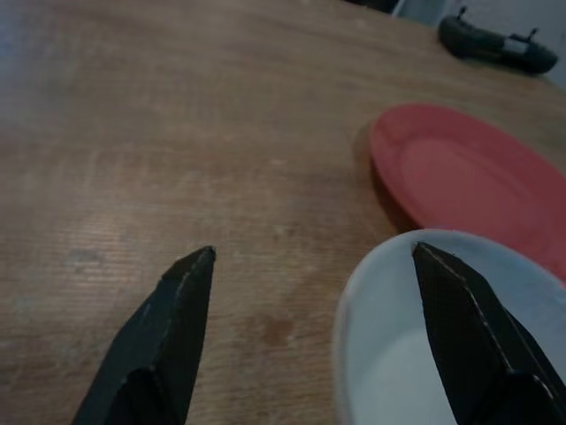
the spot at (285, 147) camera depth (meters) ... 0.262
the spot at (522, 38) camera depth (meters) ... 0.559
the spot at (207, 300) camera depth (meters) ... 0.099
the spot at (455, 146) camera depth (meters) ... 0.330
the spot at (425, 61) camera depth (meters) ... 0.476
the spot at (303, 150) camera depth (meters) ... 0.267
